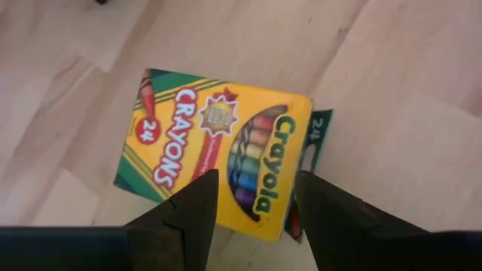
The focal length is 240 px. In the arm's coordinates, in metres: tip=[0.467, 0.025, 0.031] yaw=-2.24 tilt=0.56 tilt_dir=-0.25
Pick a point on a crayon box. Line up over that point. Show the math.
Crayon box: at (218, 162)
Where the gripper would land: (263, 177)
Offset right in the picture ≈ -0.021 m
Offset up in the picture ≈ 0.007 m
Picture right, in the arm's axes = (cos(yaw), sin(yaw)) = (cos(-2.24), sin(-2.24)) = (-0.620, -0.784)
Picture up, in the arm's axes = (-sin(yaw), cos(yaw)) = (0.784, -0.620)
Move = offset right · picture right + offset up · picture up = -0.021 · (-0.620, -0.784) + 0.007 · (0.784, -0.620) = (0.019, 0.012) m
Target = tip + move = (0.467, 0.025) + (0.019, 0.012) = (0.486, 0.037) m
Length of the move = √(0.019² + 0.012²) = 0.022 m
Lined up already (within 0.02 m)? 0.022 ≥ 0.02, so no
